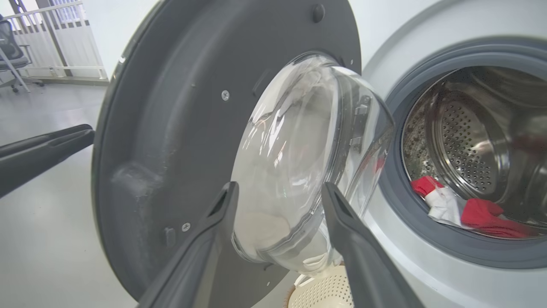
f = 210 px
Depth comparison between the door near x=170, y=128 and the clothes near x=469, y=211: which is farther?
The clothes
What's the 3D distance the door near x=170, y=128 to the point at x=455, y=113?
75.1 centimeters
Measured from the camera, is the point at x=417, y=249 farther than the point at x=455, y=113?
Nope
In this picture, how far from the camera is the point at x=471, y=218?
36.2 centimeters
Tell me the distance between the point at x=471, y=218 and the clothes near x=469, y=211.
1.3 centimeters
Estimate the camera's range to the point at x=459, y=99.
56.4 centimeters
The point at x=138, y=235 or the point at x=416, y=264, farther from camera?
The point at x=416, y=264
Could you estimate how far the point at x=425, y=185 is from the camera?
43.0 centimeters
